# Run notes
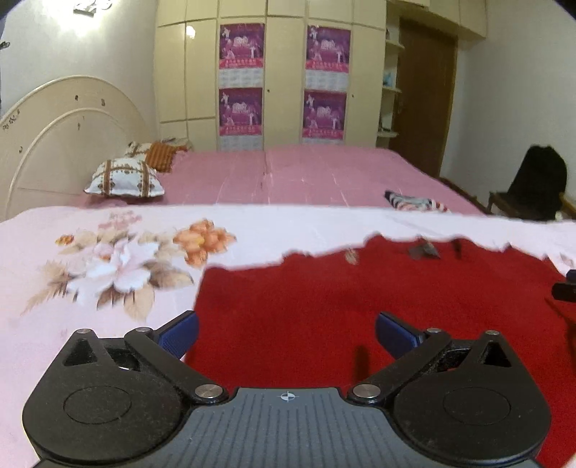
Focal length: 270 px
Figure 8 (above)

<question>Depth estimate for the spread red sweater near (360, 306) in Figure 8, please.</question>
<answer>0.198 m</answer>
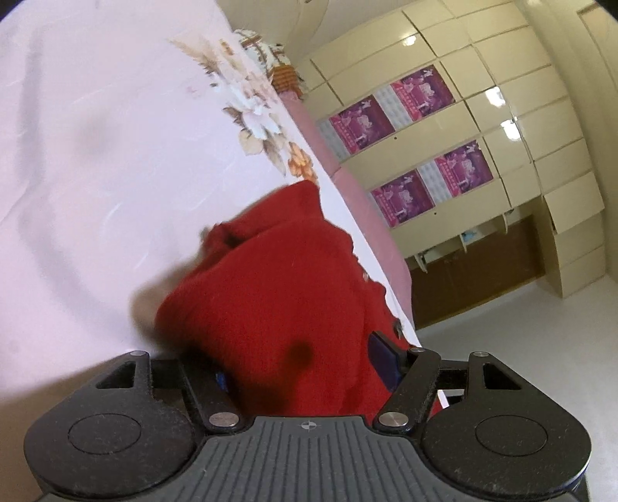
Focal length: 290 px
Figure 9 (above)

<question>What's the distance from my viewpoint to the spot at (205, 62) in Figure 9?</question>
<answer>0.239 m</answer>
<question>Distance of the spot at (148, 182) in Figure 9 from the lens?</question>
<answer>0.134 m</answer>
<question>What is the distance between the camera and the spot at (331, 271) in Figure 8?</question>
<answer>0.236 m</answer>
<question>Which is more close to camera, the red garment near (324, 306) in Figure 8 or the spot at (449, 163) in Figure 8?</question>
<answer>The red garment near (324, 306) in Figure 8</answer>
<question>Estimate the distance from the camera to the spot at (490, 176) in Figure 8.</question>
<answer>2.264 m</answer>
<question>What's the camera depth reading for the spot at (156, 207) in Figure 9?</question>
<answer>0.135 m</answer>
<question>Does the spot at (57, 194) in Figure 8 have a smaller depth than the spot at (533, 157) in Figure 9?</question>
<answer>Yes</answer>
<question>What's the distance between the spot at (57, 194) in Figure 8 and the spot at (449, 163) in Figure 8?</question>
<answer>3.914 m</answer>
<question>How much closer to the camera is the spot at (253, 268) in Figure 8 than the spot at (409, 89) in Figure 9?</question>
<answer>1.717 m</answer>
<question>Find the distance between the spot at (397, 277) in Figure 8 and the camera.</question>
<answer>0.241 m</answer>
